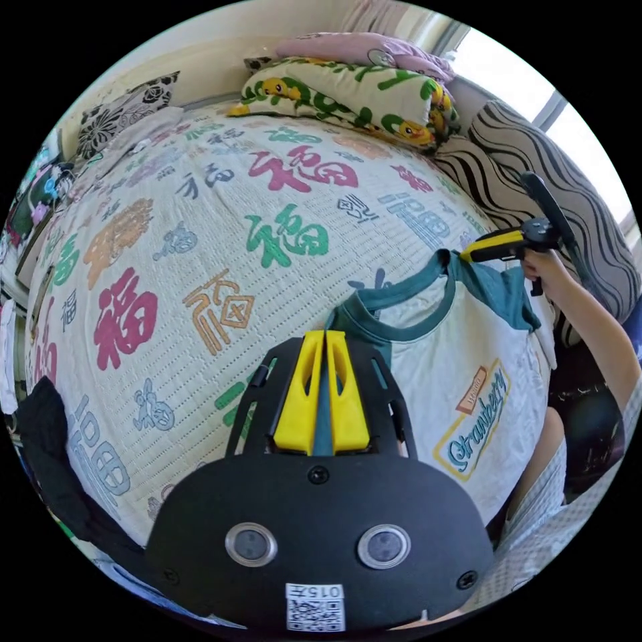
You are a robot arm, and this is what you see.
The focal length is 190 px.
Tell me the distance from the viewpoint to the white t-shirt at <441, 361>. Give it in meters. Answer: Estimated at 0.21 meters.
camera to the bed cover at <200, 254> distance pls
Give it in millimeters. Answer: I'd estimate 189 millimeters.
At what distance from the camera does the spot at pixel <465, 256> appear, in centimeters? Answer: I'd estimate 27 centimeters.
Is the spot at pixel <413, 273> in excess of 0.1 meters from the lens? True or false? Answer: true
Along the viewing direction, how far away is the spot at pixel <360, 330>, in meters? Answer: About 0.18 meters from the camera.
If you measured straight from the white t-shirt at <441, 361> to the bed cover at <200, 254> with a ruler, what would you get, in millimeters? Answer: Best guess: 326 millimeters.
